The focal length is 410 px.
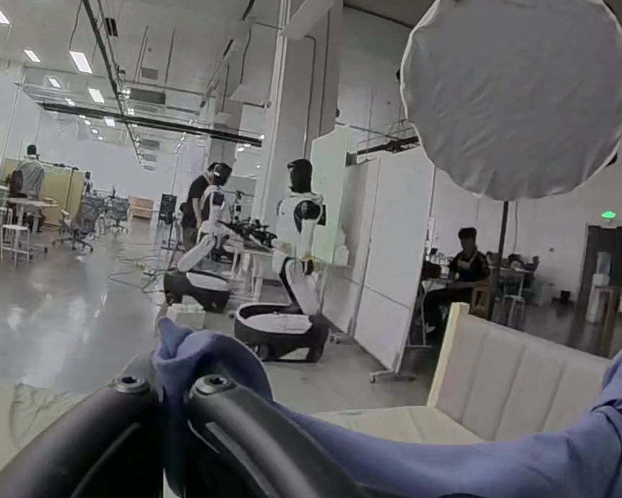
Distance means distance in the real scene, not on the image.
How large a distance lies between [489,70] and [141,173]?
700.6 centimetres

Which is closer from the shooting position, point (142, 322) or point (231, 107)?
point (142, 322)

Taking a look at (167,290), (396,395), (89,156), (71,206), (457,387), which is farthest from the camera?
(89,156)

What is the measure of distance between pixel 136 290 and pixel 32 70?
5379 millimetres

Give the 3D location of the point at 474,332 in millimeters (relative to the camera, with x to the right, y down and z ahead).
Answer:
(569, 291, 1372)

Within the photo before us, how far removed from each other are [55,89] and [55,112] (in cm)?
52.2

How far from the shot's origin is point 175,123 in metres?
7.413

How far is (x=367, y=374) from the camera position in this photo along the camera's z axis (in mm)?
3225

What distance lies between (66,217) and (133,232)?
1.398 m

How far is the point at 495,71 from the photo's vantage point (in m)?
1.202

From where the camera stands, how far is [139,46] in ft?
23.883

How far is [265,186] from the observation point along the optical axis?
244.25 inches

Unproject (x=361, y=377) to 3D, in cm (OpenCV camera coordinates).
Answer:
(42.8, 98.7, 316.0)

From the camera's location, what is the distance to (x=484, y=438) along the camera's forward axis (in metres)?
1.214

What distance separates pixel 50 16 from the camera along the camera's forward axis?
5.749 m

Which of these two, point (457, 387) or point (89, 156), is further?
point (89, 156)

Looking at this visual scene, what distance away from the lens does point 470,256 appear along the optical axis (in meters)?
4.666

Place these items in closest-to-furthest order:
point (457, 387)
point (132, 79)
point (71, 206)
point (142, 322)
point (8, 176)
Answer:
point (457, 387)
point (142, 322)
point (8, 176)
point (71, 206)
point (132, 79)

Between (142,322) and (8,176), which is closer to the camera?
(142,322)

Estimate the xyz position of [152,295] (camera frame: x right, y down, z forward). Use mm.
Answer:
(-1713, 558, 4322)

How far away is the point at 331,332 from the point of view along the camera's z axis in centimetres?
418.1

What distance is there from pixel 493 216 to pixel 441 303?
384.7 centimetres

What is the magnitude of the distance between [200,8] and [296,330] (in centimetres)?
671.3
